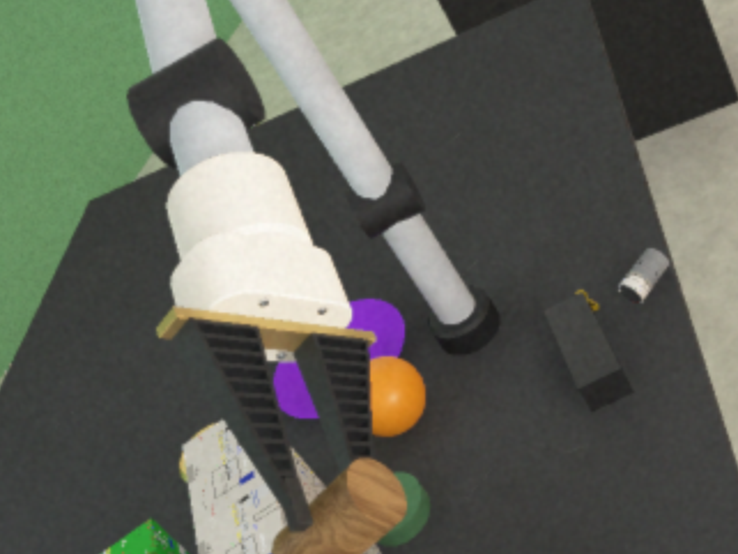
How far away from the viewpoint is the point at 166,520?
106.7 centimetres

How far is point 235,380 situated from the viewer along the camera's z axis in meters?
0.417

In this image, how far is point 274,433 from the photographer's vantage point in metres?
0.419

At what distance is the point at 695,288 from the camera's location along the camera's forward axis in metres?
2.012

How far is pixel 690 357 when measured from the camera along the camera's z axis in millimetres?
869

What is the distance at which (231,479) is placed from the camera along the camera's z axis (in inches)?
28.51

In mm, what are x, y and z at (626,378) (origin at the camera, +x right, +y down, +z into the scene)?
(227, 88, 866)

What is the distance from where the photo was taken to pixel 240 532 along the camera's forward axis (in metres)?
0.681

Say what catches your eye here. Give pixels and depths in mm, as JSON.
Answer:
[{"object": "battery", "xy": [644, 274], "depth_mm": 934}, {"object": "block", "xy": [587, 352], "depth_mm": 886}, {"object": "cylinder", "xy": [341, 525], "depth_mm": 389}]

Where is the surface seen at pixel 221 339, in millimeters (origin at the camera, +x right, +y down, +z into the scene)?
(-64, 26, 426)

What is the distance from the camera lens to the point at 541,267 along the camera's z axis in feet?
3.445
